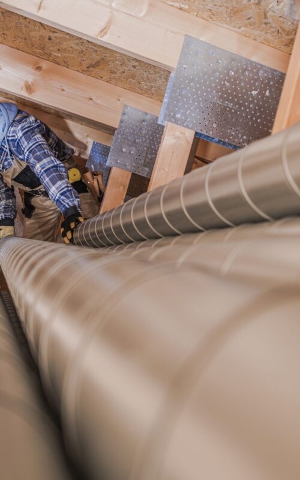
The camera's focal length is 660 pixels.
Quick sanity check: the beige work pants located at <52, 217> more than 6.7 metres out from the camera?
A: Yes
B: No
B
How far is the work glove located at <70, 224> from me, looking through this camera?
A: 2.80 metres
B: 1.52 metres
A
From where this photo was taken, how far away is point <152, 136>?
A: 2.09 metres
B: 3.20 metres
B
